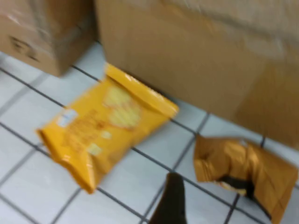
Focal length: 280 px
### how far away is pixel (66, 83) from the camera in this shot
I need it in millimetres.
The depth is 251 mm.

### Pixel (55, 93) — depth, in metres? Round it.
The depth is 0.25 m.

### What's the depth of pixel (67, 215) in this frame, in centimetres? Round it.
The camera is 20 cm from pixel (67, 215).

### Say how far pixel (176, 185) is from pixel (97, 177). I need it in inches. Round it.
Approximately 4 in.

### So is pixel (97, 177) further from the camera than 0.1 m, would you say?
Yes

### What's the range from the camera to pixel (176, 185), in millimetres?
103 mm.

